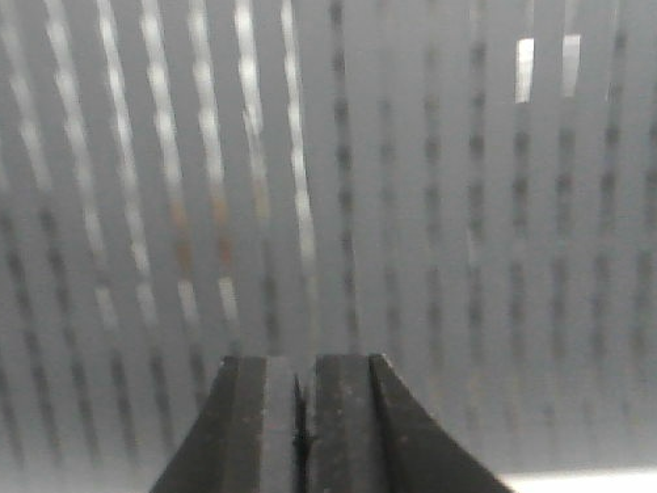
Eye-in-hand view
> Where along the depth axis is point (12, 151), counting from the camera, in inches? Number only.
9.4
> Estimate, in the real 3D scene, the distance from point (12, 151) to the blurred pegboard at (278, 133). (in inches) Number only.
3.9
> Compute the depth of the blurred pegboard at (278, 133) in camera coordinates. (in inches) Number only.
9.4
